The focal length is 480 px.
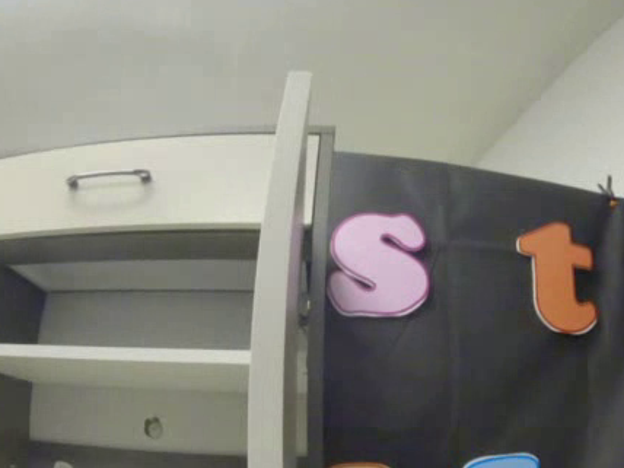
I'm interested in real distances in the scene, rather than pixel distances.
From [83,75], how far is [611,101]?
1.924 metres

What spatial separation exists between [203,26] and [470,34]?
0.928m

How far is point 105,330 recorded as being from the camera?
0.704m

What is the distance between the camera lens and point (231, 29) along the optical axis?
155.0 cm

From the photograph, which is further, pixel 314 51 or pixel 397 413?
pixel 314 51

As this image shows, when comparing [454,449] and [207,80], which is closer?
[454,449]

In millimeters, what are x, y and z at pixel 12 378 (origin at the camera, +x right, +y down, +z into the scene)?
(-507, 217, 619)

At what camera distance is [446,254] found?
84.8 centimetres

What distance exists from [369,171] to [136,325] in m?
0.578

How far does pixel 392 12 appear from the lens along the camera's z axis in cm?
144.7

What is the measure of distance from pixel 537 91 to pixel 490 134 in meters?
0.361

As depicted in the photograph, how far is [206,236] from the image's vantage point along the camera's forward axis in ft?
1.709

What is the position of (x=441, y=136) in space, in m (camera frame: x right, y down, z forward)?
(0.557, -0.527, 2.034)

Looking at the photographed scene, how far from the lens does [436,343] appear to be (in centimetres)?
75.9

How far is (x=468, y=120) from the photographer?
1.907 metres

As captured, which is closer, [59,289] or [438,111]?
[59,289]

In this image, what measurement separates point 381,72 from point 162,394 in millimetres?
1523

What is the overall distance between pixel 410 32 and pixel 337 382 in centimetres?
139.8

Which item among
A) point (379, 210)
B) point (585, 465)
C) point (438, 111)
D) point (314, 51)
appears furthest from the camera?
point (438, 111)

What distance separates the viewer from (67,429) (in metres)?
0.643

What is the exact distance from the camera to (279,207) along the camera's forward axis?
24.5 cm

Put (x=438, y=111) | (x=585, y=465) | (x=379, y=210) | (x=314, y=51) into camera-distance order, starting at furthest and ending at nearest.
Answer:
(x=438, y=111) > (x=314, y=51) > (x=379, y=210) > (x=585, y=465)

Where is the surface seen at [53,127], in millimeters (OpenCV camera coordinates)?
(-1246, -664, 1954)
